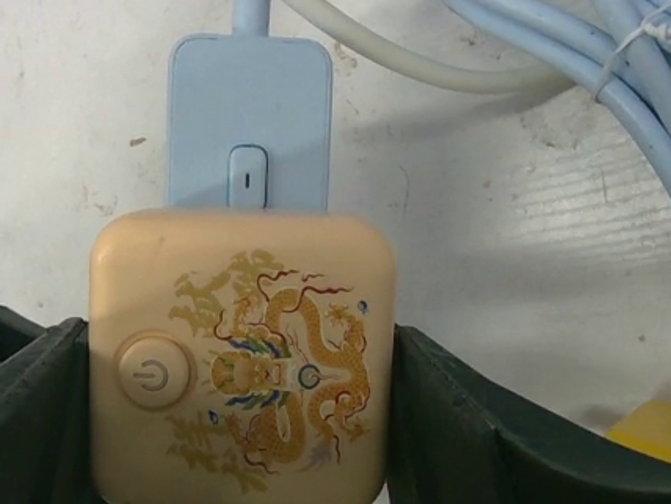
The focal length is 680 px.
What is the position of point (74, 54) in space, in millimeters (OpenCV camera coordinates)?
(-151, -114, 378)

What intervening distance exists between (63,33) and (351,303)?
337 mm

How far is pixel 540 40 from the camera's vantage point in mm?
199

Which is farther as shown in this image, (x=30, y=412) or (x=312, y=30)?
(x=312, y=30)

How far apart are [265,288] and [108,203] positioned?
0.866 feet

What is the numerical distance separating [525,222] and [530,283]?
2.0 cm

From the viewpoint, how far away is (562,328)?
229mm

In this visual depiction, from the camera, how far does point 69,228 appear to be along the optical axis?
37.7cm

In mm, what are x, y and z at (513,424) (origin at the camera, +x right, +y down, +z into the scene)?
(23, 22, 91)

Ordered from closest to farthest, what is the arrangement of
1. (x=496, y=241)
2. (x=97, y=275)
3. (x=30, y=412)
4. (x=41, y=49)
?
(x=30, y=412)
(x=97, y=275)
(x=496, y=241)
(x=41, y=49)

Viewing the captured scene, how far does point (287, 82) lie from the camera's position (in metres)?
0.170

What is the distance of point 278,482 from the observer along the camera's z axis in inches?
4.78

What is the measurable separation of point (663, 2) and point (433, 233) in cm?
10.4

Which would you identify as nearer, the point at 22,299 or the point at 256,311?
the point at 256,311

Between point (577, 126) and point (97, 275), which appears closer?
point (97, 275)

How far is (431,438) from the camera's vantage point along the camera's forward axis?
109 mm

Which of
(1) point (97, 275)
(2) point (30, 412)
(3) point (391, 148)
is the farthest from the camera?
(3) point (391, 148)

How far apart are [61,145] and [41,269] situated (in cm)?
7.5

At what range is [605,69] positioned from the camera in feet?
0.616

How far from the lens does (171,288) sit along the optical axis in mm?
118

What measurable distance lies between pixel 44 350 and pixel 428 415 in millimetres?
67

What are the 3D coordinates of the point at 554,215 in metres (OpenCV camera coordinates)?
(0.070, -0.012, 0.231)

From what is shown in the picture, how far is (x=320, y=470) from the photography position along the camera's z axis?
12.2 centimetres
